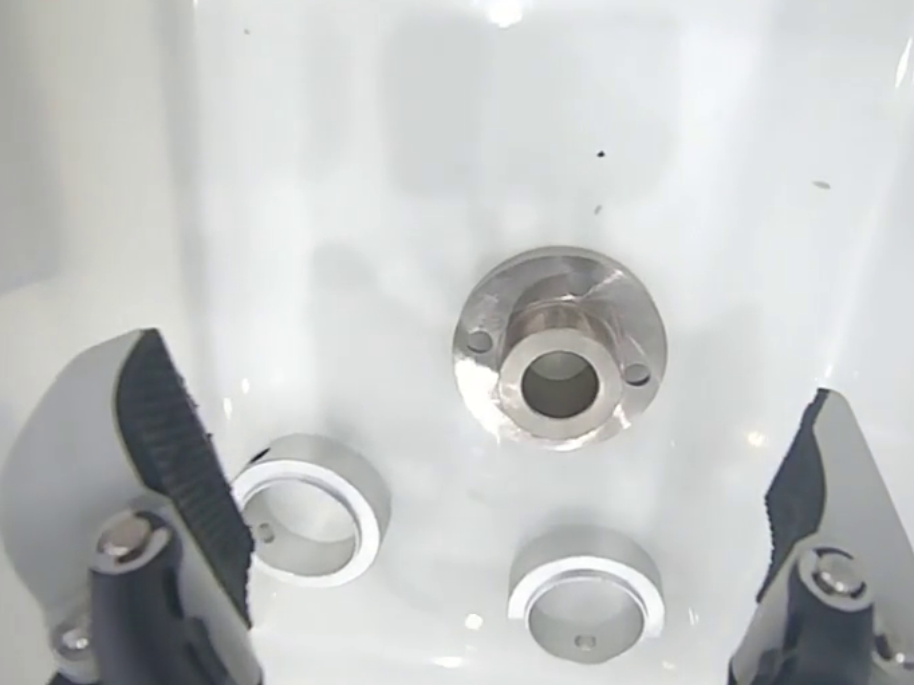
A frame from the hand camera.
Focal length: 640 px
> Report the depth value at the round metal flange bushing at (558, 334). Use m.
0.148
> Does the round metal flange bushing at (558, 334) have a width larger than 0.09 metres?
No.
